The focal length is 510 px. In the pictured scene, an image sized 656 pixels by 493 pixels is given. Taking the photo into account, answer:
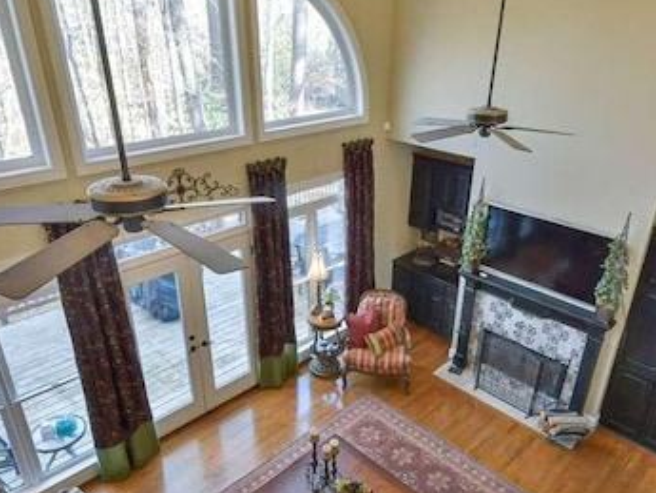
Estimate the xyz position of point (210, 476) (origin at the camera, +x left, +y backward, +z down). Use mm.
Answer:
(1074, -4577, 2095)

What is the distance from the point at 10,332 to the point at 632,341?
17.2ft

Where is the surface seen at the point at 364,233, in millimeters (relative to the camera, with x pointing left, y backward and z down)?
(-415, -5984, -144)

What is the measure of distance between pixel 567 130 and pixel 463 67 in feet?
3.97

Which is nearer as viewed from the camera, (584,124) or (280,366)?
(584,124)

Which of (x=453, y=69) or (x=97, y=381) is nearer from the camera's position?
(x=97, y=381)

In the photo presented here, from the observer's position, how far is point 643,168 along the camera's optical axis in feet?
13.7

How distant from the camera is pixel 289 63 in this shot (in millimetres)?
5037

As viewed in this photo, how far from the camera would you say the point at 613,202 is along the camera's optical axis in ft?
14.6

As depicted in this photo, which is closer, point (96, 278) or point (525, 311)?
point (96, 278)

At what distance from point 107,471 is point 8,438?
841 mm

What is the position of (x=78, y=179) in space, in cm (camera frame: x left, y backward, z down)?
(185, -383, -49)

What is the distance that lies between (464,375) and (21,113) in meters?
4.96

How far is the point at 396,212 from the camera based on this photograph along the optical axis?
655cm

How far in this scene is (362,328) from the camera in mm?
5694

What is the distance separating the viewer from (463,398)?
557 centimetres

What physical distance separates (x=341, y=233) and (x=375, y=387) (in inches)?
71.0

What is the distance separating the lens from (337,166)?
557 centimetres

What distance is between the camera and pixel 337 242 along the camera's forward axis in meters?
6.11

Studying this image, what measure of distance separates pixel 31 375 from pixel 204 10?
327 cm

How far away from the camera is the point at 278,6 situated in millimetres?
4781
